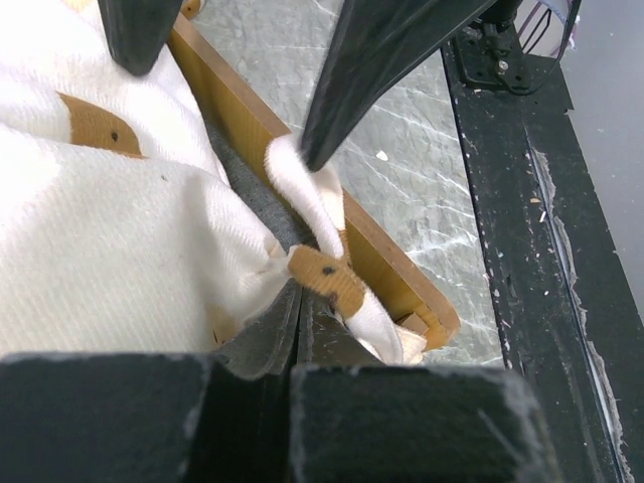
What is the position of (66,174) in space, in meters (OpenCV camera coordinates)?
(-0.054, -0.015, 0.083)

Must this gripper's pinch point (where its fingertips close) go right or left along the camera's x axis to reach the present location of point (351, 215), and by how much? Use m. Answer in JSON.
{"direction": "right", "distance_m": 0.019}

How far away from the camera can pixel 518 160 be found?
1.123 ft

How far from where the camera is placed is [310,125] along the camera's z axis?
103 millimetres

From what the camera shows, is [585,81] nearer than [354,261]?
No

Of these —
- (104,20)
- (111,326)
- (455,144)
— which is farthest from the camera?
(455,144)

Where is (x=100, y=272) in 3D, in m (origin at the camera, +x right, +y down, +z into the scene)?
(-0.047, 0.006, 0.084)

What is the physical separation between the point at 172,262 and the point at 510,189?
0.308 metres

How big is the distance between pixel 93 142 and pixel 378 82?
80 mm

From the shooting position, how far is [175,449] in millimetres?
30

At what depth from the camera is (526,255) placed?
0.308 m

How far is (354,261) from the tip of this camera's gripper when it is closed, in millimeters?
41

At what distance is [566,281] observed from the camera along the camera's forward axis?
0.303 meters

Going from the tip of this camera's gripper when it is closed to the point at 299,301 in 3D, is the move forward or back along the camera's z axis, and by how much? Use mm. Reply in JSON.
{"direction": "back", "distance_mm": 29}

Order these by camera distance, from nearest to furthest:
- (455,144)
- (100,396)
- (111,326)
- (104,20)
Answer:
(100,396) < (111,326) < (104,20) < (455,144)

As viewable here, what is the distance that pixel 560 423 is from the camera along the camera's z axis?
26.3 cm

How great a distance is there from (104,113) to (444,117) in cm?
30.3

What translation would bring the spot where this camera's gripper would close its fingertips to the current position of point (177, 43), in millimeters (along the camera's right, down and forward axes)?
(-67, -120, 49)

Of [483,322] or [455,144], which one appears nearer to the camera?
[483,322]

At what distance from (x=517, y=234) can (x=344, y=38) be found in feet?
0.911

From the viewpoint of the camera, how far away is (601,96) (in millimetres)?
389

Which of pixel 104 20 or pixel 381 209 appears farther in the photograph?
pixel 381 209

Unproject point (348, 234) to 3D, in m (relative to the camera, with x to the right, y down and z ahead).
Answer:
(0.012, -0.004, 0.176)

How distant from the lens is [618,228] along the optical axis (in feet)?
1.079

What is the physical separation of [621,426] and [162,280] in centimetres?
31.9

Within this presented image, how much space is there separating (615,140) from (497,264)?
0.194 meters

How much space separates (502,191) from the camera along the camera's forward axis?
32.8 centimetres
